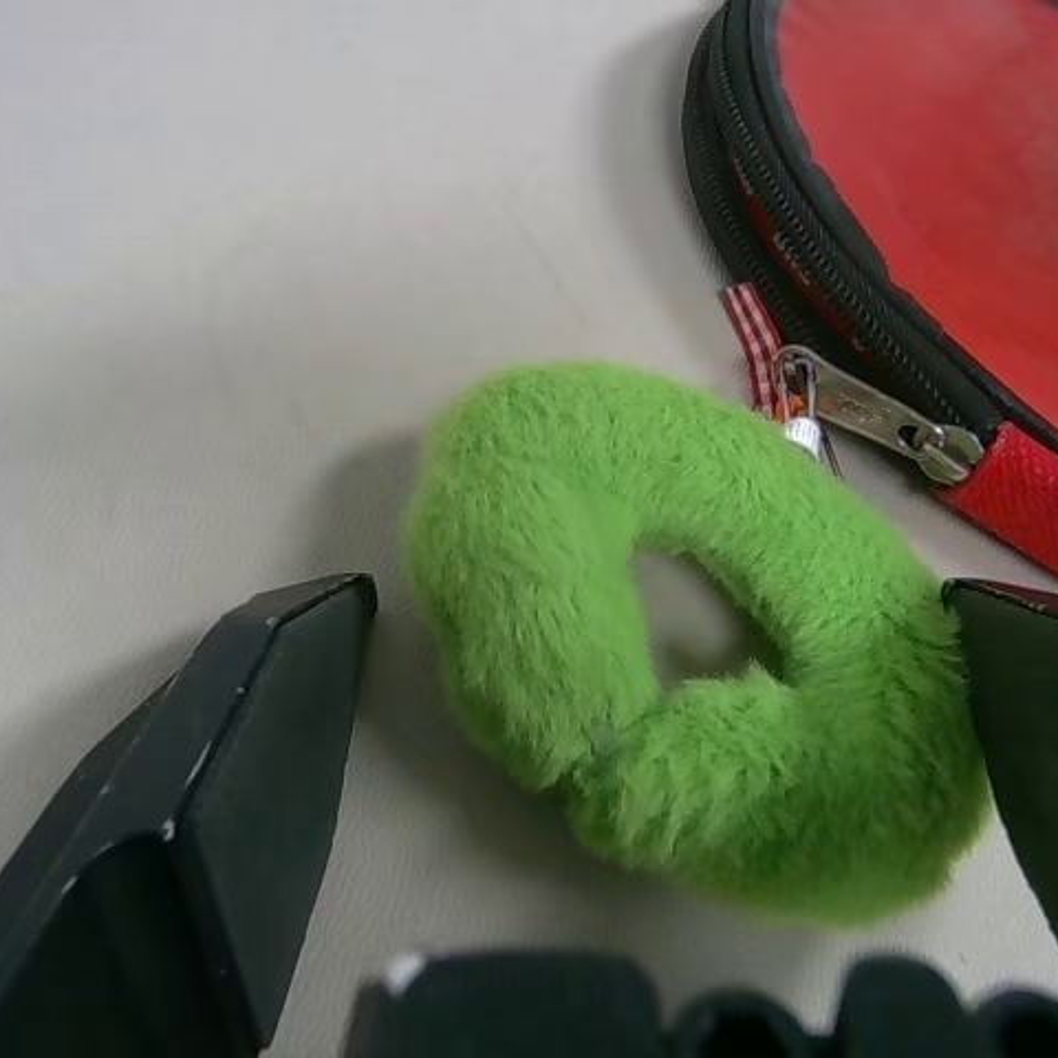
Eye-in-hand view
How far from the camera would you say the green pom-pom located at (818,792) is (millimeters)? The green pom-pom located at (818,792) sits about 88 mm away.
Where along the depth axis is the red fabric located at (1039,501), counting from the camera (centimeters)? Around 12.5 cm.
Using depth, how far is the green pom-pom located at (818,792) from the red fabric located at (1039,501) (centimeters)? I get 6.4 cm.
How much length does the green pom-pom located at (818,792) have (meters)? It's about 0.073 m long.
